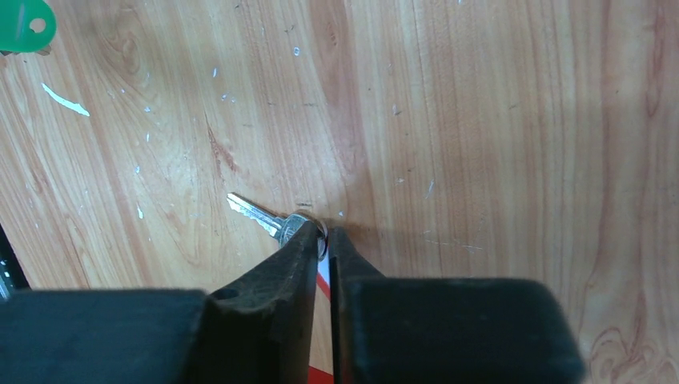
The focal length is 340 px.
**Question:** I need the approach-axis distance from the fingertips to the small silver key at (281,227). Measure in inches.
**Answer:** 0.4 inches forward.

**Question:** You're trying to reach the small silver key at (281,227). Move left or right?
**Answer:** Left, no doubt.

